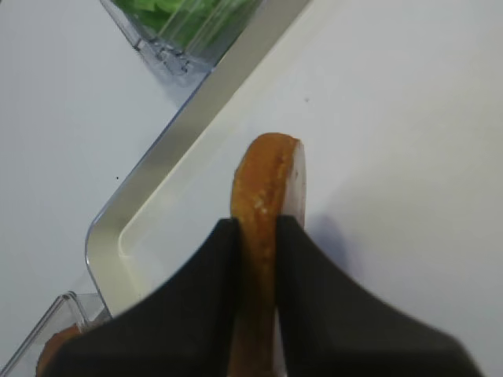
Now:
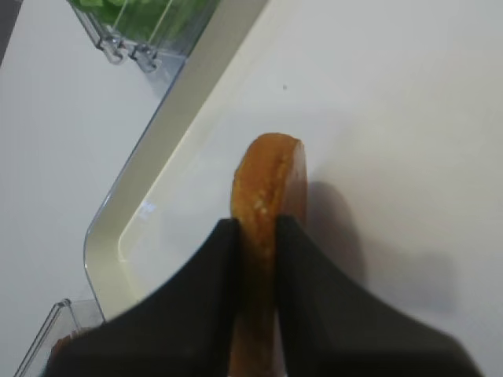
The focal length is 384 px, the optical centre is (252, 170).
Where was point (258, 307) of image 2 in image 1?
moved
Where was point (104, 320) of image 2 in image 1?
[109, 315]
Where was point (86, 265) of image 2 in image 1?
[87, 261]
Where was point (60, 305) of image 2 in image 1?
[64, 298]
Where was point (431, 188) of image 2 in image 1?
[439, 190]
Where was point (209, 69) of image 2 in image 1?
[232, 77]
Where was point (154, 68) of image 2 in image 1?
[185, 72]
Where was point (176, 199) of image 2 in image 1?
[188, 196]
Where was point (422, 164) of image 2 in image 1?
[431, 170]
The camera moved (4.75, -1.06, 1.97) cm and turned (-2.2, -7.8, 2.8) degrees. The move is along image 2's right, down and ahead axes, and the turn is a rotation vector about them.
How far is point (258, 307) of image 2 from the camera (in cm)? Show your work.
In image 1: it moved, so can't triangulate
Depth by eye ≈ 10.9 cm
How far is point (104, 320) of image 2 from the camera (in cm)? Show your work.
In image 1: (109, 315)
Lens distortion: small
Corrected for the turn = (109, 315) rotated by (2.2, 7.8, -2.8) degrees = (174, 298)
Shift in x = 174 − 104 = 70 px
Pixels from centre = 174 − 252 = -78 px
Depth = (focal length × move right − pixels from centre × move ahead) ÷ shift = (384 × 4.75 − (-78) × 1.97) ÷ 70 = (1824 − (-153.66)) ÷ 70 = 1977.66 ÷ 70 = 28.3 cm
